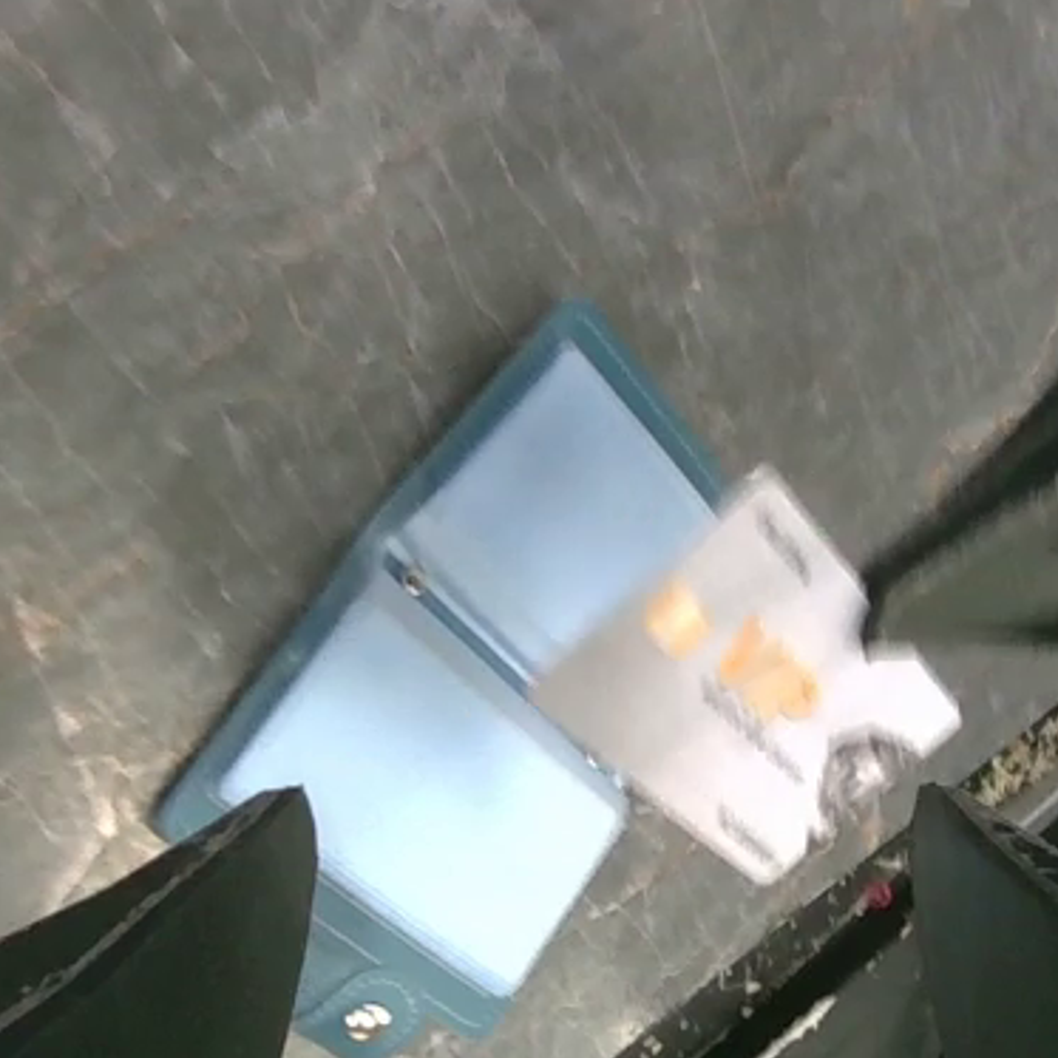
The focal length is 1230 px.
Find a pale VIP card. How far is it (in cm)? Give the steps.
Pixel: (719, 696)
Opposite edges: (649, 799), (861, 594)
Span in the image = √((861 - 649)² + (799 - 594)²) = 295 px
Actual span ≈ 5.2 cm
Distance from the camera = focal length × actual span / span in the image = 1230 × 5.2 / 295 = 21.7 cm
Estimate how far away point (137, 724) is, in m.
0.252
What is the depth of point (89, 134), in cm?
24.0
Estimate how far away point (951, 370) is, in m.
0.429
